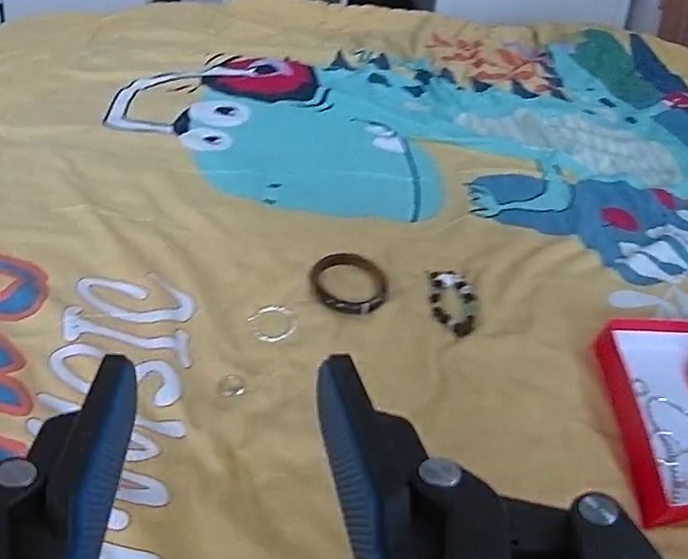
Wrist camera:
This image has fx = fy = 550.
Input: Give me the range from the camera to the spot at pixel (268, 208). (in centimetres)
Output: 60.6
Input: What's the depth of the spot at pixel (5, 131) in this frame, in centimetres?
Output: 64.6
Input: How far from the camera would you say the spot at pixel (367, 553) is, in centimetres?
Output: 8.0
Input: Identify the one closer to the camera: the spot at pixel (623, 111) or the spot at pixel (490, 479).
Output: spot at pixel (490, 479)
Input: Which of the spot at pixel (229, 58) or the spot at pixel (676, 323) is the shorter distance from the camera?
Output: spot at pixel (676, 323)
